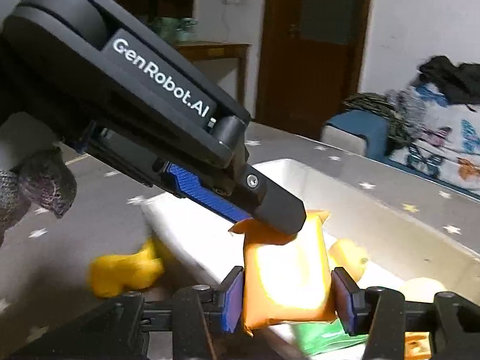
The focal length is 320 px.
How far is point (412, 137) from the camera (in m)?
1.448
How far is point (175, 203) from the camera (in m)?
0.284
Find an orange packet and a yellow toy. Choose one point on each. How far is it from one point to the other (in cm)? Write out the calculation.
Orange packet: pixel (287, 270), depth ≈ 13.0 cm
Yellow toy: pixel (113, 274), depth ≈ 23.6 cm
Offset in the image plane ≈ 15.2 cm
Depth offset = 23.6 - 13.0 = 10.6 cm
Straight-line distance = sqrt(offset in the image plane^2 + depth offset^2) = sqrt(15.2^2 + 10.6^2) = 18.5 cm
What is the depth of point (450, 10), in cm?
146.4
